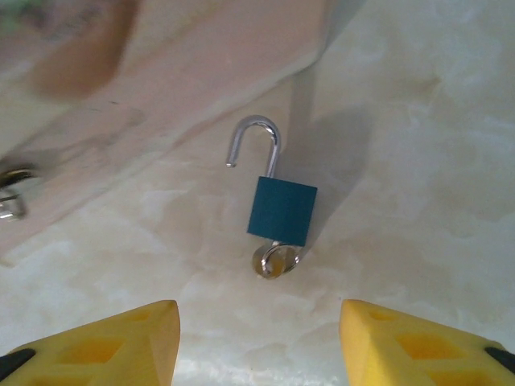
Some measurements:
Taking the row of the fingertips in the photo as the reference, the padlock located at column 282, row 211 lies above it.
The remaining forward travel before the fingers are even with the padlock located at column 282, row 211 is 1.6 in.
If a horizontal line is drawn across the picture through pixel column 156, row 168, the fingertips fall below it.
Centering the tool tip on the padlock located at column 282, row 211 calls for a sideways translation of 0.4 in to the right.
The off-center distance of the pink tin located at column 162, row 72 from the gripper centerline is 1.0 in to the left.
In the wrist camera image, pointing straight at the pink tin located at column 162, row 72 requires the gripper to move up.
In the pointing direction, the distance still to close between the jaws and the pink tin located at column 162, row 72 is 0.7 in.
